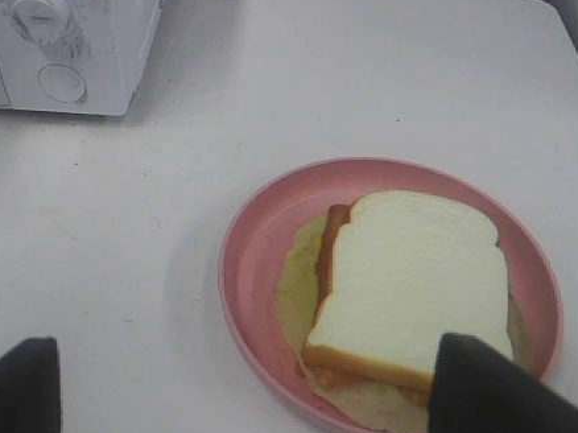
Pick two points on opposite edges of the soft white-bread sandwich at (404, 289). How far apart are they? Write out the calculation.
True span ≈ 10.2 cm
Edge pixels: (327, 274), (507, 309)
Span in the image = √((507 − 327)² + (309 − 274)²) = 183 px
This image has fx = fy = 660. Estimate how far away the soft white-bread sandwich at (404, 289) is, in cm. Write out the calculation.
Distance from the camera = focal length × true span / span in the image = 660 × 10.2 / 183 = 36.8 cm
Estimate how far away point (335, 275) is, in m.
0.387
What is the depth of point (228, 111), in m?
0.557
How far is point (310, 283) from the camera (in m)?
0.413
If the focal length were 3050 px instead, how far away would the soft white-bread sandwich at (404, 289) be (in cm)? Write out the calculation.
Distance from the camera = focal length × true span / span in the image = 3050 × 10.2 / 183 = 170.0 cm
